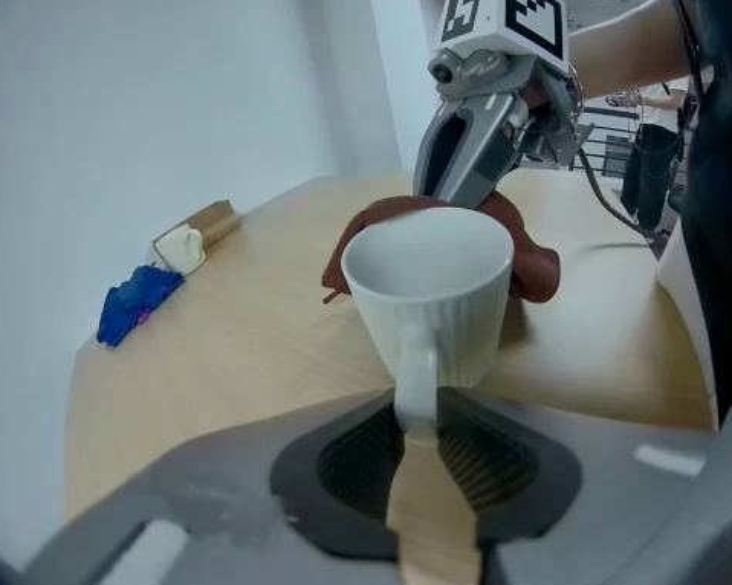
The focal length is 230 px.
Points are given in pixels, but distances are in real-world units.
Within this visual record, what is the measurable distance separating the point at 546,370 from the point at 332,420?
0.135m

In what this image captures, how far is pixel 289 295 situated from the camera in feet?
0.881

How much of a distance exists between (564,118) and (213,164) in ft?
2.793

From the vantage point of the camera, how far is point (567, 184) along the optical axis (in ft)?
1.054

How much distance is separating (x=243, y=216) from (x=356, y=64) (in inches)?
29.51

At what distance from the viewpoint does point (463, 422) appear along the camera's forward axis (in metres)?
0.079

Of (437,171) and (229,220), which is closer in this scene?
(437,171)

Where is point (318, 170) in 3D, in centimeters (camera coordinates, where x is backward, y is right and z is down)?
(-90.1, -21.4, -50.9)

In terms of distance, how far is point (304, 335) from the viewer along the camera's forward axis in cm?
21.3

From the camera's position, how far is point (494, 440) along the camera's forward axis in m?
0.063

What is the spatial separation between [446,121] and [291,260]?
10.75 inches

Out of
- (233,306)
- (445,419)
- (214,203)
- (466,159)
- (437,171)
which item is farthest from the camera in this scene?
(214,203)

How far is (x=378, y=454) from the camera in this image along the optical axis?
0.281 feet

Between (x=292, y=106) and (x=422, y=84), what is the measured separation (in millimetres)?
615

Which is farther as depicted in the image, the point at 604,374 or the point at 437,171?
the point at 437,171

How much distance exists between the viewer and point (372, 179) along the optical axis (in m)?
0.615

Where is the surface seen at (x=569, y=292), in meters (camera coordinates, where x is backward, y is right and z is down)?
(-0.156, 0.178, 0.004)

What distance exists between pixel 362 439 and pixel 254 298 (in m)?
0.255

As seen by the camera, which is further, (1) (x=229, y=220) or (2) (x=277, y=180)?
(2) (x=277, y=180)

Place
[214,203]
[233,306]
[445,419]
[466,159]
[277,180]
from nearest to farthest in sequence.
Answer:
[445,419] → [466,159] → [233,306] → [214,203] → [277,180]

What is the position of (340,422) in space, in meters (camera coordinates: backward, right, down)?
(-0.079, -0.010, 0.047)

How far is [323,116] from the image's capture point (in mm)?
815

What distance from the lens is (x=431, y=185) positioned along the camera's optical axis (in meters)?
0.161
